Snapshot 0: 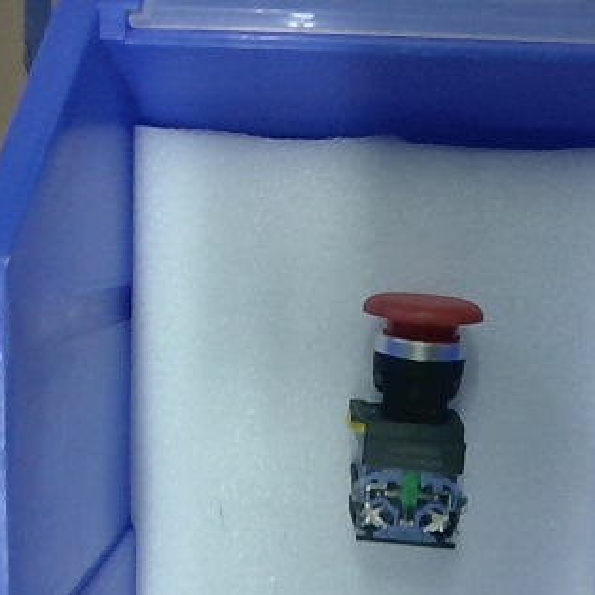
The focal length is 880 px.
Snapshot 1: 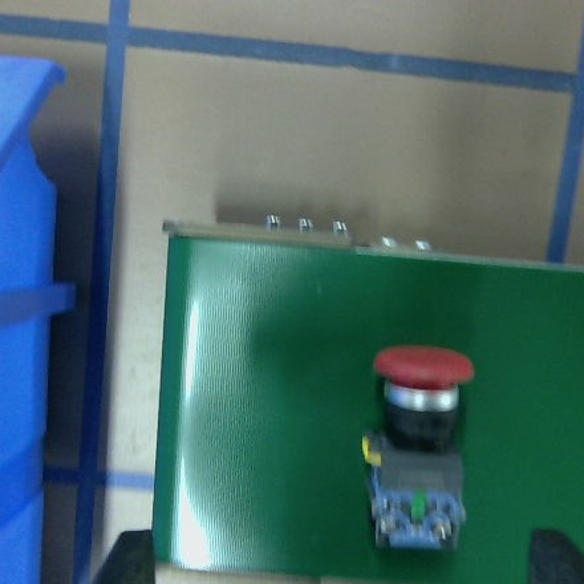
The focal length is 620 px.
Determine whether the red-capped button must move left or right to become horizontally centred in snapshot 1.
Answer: Left.
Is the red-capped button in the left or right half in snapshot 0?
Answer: Right.
